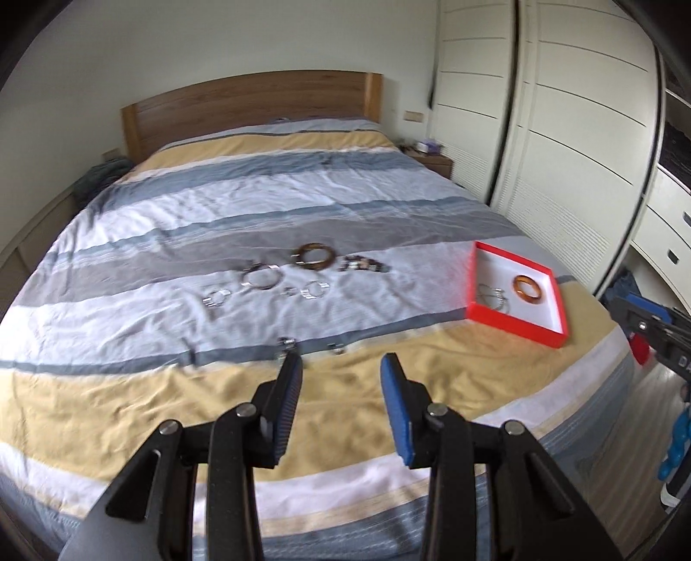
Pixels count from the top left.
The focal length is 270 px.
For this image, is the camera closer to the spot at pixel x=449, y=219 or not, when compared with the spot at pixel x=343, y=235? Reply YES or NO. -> NO
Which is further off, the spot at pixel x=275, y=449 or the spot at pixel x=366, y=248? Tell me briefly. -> I'd go with the spot at pixel x=366, y=248.
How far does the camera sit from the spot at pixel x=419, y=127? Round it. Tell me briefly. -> Roughly 1.82 m.
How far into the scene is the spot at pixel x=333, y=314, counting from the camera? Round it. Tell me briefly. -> About 0.40 m.
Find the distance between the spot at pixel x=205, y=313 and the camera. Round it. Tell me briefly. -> Somewhere near 0.38 m.
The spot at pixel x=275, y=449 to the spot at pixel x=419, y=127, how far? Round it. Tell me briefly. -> I get 2.33 m.
